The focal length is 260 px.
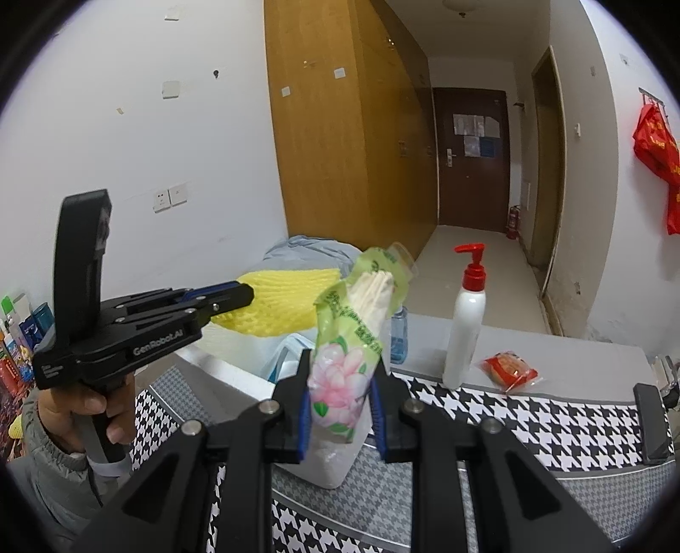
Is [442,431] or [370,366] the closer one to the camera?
[442,431]

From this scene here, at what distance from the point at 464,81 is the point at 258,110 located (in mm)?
2990

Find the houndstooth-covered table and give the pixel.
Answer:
[552, 420]

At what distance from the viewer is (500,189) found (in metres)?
2.883

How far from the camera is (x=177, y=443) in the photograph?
0.056 m

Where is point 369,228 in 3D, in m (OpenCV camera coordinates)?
(0.156, -0.334, 1.392)

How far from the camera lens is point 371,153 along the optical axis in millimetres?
1248

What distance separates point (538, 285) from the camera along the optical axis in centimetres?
186.3

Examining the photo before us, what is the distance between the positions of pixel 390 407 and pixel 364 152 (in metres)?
1.335

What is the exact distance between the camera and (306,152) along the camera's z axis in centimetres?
133.4

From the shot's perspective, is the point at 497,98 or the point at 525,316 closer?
the point at 525,316

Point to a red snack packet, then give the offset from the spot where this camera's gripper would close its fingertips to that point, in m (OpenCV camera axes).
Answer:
(508, 368), offset (0.242, 0.077, 0.179)

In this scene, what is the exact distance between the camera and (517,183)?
2714 millimetres

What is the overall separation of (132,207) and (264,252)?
85.3cm

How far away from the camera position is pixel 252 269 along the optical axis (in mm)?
1421

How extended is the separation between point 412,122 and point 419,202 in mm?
795

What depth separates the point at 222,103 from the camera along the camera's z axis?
38.68 inches

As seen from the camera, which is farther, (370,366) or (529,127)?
(529,127)

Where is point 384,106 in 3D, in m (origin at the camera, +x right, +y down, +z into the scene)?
(0.273, -1.136, 1.317)
